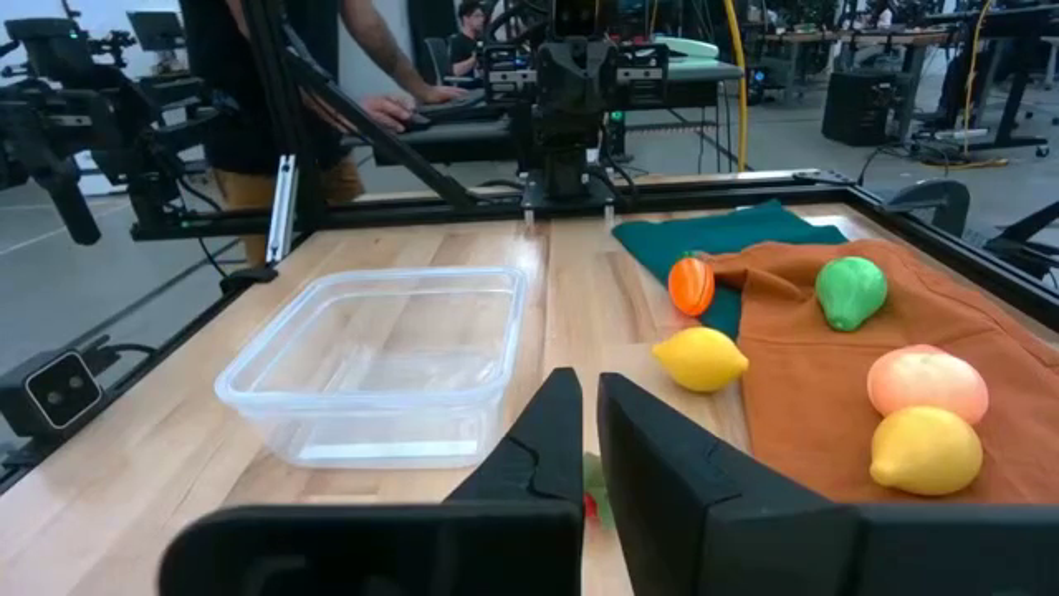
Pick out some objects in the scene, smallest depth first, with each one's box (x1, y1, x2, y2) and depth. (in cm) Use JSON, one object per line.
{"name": "yellow lemon", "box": [870, 406, 983, 497], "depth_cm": 26.3}
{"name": "pink peach", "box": [867, 344, 990, 424], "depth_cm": 30.2}
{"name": "orange cloth", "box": [712, 240, 1059, 503], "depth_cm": 33.7}
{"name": "yellow lemon", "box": [652, 328, 748, 392], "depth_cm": 34.8}
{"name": "green pear", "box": [816, 257, 887, 331], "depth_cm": 41.4}
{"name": "clear plastic container", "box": [215, 268, 525, 469], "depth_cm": 43.1}
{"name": "dark green cloth", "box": [612, 200, 847, 338], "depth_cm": 60.3}
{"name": "black speaker box", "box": [822, 73, 897, 146], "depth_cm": 375.2}

